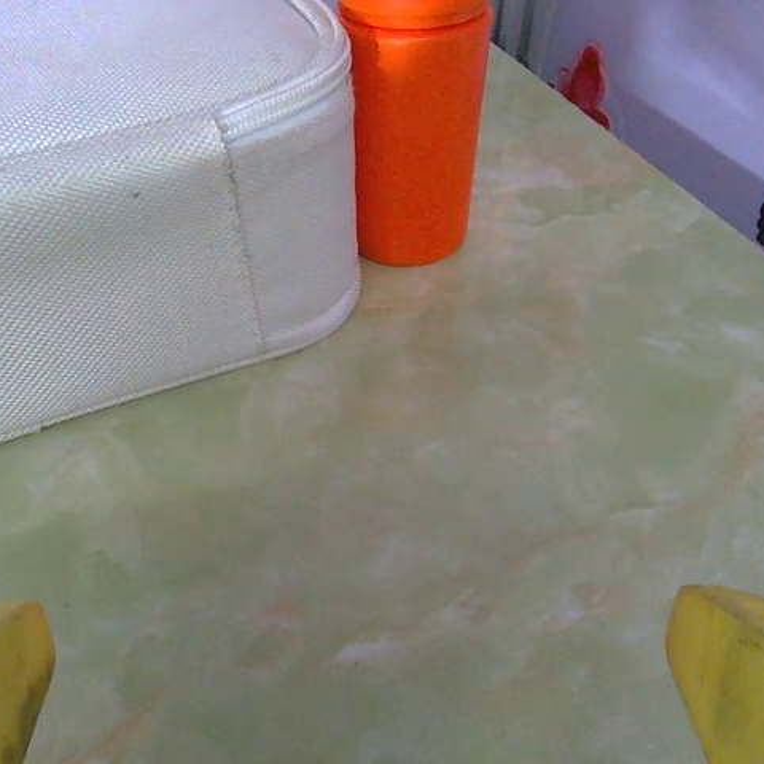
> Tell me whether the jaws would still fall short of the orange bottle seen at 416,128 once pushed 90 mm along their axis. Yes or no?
yes
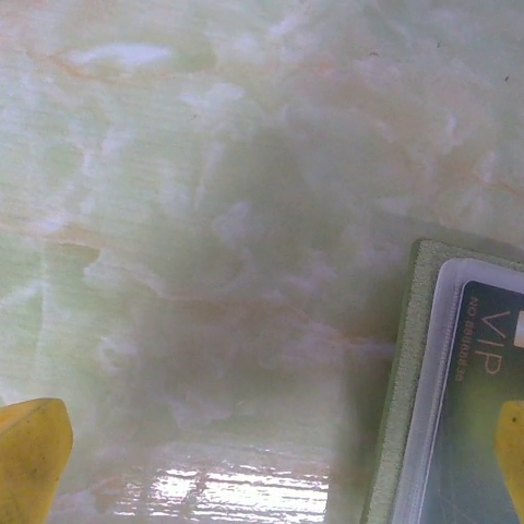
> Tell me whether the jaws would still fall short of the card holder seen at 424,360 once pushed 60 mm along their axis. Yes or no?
no
